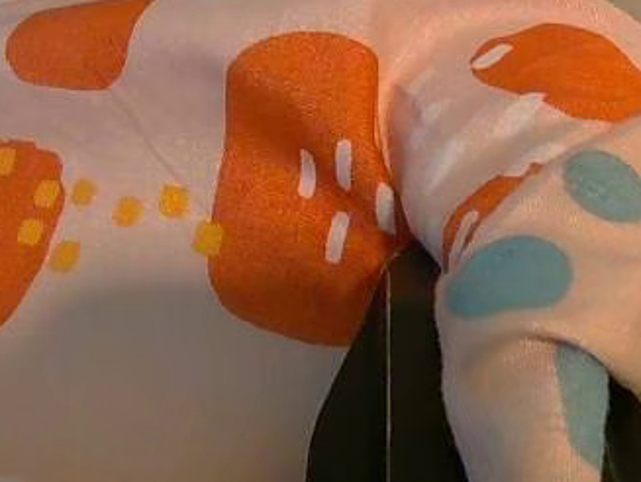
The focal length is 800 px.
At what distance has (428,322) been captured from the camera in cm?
7.8

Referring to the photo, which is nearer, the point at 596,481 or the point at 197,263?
the point at 596,481

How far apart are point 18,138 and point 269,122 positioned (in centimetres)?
4.7

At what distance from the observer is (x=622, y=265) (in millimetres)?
68

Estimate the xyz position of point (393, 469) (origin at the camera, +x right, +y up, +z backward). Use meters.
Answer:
(0.006, -0.019, -0.067)

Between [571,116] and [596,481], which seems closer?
[596,481]

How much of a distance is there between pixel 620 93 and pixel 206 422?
6.6 centimetres

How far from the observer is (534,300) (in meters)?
0.065

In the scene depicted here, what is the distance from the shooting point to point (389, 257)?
0.104 meters

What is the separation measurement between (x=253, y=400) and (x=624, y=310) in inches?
2.06

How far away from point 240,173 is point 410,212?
0.030 meters

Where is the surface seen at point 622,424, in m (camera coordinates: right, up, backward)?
(0.025, -0.015, -0.066)

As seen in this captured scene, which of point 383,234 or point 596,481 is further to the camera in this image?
point 383,234

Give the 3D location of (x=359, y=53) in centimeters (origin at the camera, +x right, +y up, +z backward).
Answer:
(0.6, 2.7, -11.2)

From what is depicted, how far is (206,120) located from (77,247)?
1.06 inches

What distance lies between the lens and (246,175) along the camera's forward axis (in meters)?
0.116

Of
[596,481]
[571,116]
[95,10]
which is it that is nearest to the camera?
[596,481]

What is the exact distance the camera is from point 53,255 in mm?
123

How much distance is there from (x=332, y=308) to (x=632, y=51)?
56 mm

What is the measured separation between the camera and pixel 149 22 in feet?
0.414

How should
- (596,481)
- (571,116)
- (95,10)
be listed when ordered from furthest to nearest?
(95,10)
(571,116)
(596,481)

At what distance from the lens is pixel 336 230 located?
0.357 ft

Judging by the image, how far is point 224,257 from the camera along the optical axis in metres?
0.114
